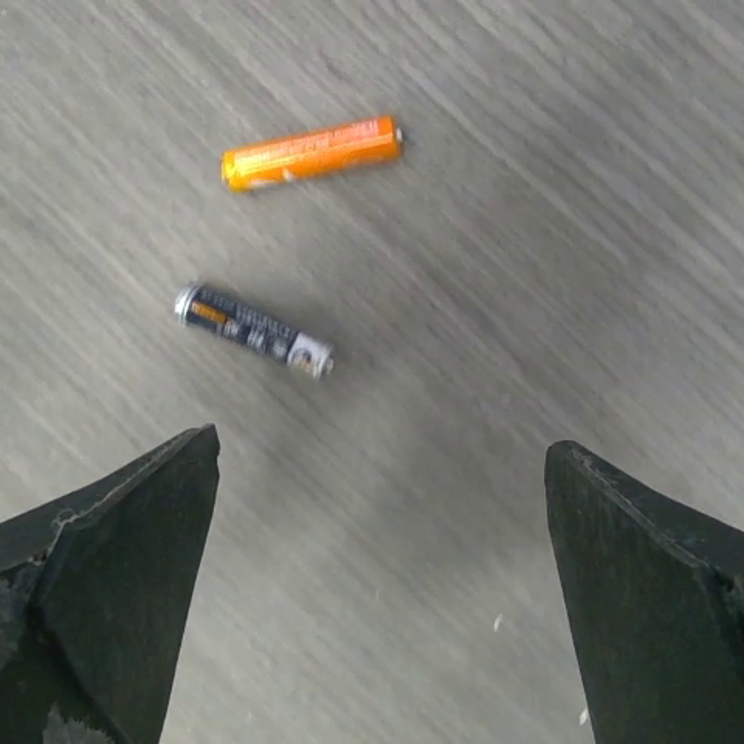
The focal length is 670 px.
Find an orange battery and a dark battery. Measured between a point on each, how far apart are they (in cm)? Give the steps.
Orange battery: pixel (303, 155), depth ≈ 15.9 cm
Dark battery: pixel (206, 309), depth ≈ 16.8 cm
Gap in the image plane ≈ 4.4 cm
Depth gap = 16.8 - 15.9 = 0.9 cm
Straight-line distance = sqrt(gap in the image plane^2 + depth gap^2) = sqrt(4.4^2 + 0.9^2) = 4.5 cm
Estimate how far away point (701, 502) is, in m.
0.166
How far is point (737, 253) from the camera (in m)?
0.156
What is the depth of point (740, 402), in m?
0.161
